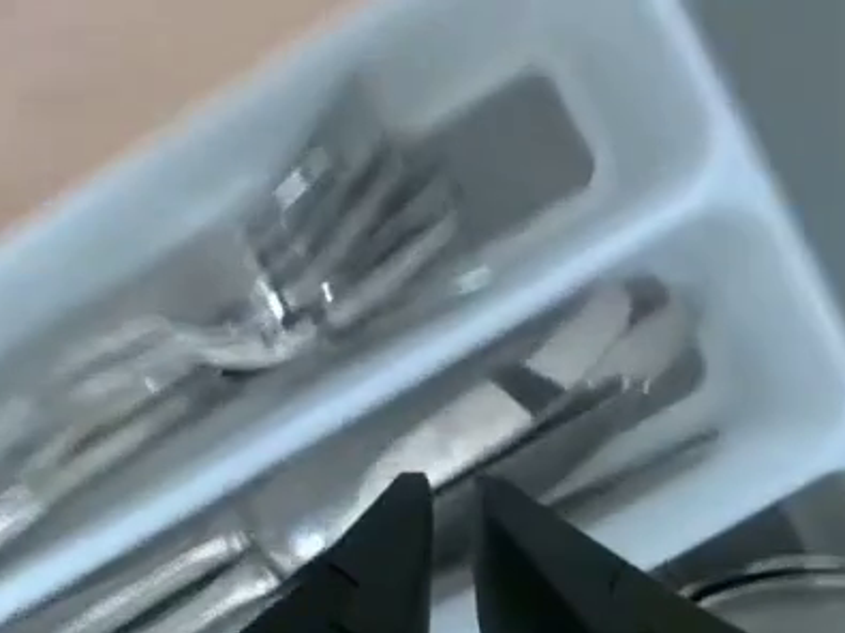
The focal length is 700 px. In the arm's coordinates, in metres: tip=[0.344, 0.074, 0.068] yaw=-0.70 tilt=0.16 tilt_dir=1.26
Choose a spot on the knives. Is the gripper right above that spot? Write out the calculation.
Knives: pixel (501, 437)
Where the gripper would land: (450, 404)
Gap right in the picture ≈ 0.013 m
Gap up in the picture ≈ -0.009 m
Picture right, in the arm's axes = (cos(yaw), sin(yaw)) = (cos(-0.70), sin(-0.70)) = (0.765, -0.644)
Picture up, in the arm's axes = (-sin(yaw), cos(yaw)) = (0.644, 0.765)
Move = gap right × picture right + gap up × picture up = 0.013 × (0.765, -0.644) + (-0.009) × (0.644, 0.765) = (0.004, -0.015) m
Target = tip + move = (0.344, 0.074) + (0.004, -0.015) = (0.348, 0.059) m
Length of the move = √(0.004² + (-0.015)²) = 0.016 m
Lined up (within 0.02 m)? 0.016 < 0.02, so yes
